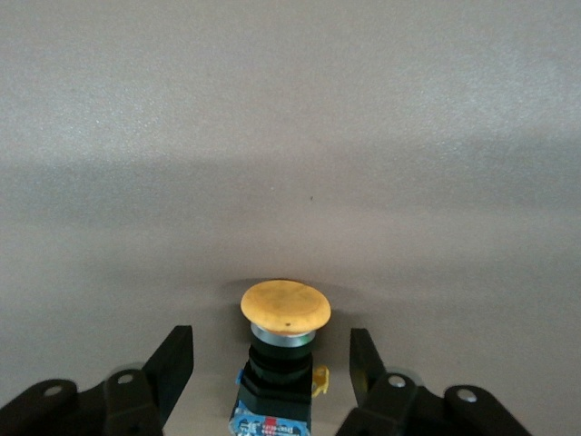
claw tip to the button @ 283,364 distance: 1.6 cm
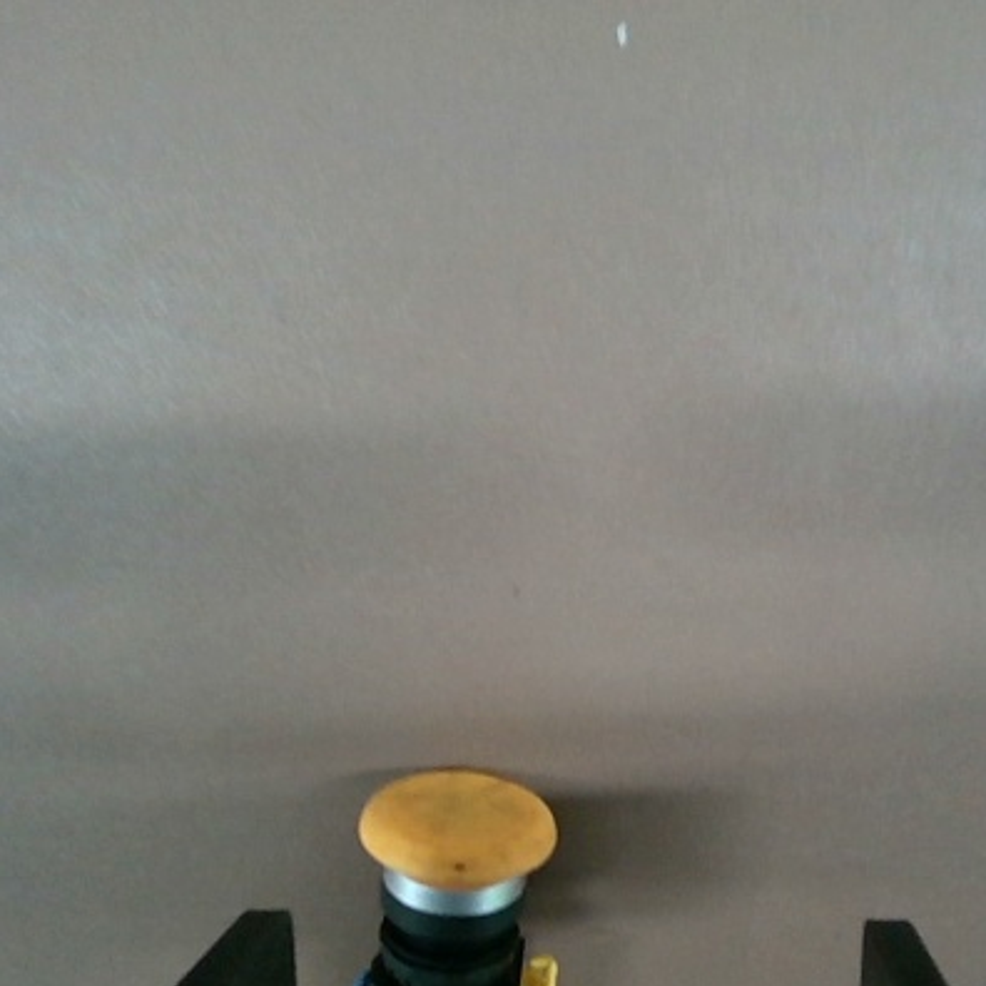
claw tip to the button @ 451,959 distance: 3.9 cm
